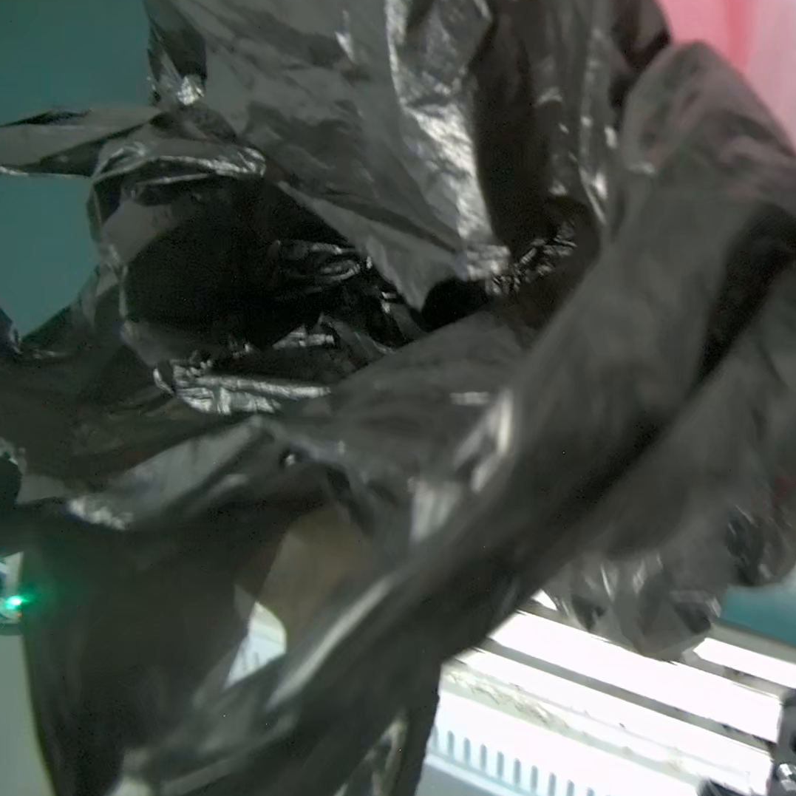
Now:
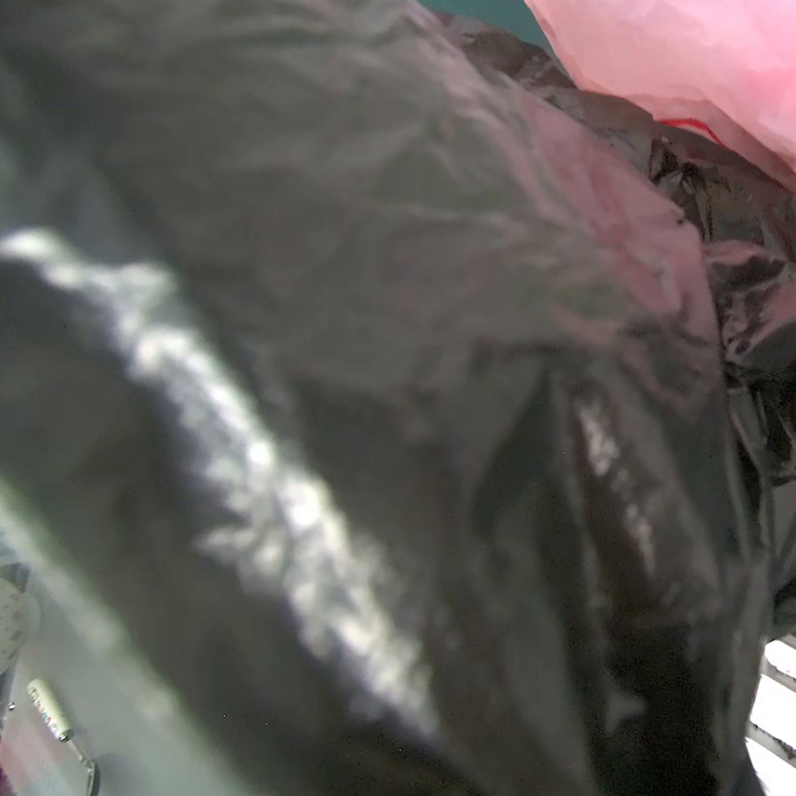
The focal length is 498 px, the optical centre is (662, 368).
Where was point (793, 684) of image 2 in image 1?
[720, 670]
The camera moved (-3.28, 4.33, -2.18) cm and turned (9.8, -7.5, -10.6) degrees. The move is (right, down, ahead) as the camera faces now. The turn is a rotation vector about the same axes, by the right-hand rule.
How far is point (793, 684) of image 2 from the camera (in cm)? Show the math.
Match in image 1: (720, 670)
Lens distortion: small, but non-square pixels can throw off triangulation
Depth by eye ≈ 23.1 cm
